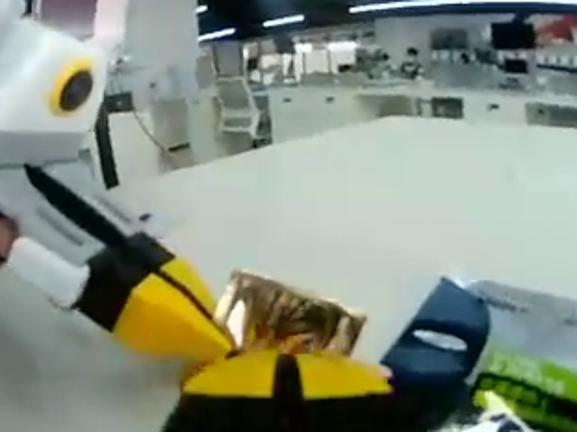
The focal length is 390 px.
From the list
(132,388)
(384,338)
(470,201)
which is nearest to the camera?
(132,388)

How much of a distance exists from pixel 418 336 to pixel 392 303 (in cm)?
4.5

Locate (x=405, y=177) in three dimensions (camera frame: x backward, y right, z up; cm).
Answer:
(-46.9, 14.6, 4.7)

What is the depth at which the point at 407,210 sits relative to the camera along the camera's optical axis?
36.0cm

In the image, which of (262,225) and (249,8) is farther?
(249,8)

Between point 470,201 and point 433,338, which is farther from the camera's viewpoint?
point 470,201

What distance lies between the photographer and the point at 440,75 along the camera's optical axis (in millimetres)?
4626

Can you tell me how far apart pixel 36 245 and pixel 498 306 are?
8.76 inches

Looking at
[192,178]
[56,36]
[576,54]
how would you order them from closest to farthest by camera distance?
[56,36]
[192,178]
[576,54]

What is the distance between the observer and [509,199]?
362 mm

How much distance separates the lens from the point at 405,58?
195.32 inches

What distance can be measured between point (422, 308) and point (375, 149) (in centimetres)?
48.2

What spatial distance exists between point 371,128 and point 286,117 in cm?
221.4

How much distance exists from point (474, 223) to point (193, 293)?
10.02 inches

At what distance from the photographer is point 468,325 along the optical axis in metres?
0.176

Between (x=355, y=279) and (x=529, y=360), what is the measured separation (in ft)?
0.418

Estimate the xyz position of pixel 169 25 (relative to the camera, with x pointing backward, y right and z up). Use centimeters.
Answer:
(-417.9, -145.0, 230.8)

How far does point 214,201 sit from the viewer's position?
1.400 feet

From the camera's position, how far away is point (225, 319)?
0.545 ft

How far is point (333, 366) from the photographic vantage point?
106 mm

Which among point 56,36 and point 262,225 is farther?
point 262,225

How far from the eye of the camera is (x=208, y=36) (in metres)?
5.070

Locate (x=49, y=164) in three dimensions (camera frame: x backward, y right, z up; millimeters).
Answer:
(-169, -121, 24)
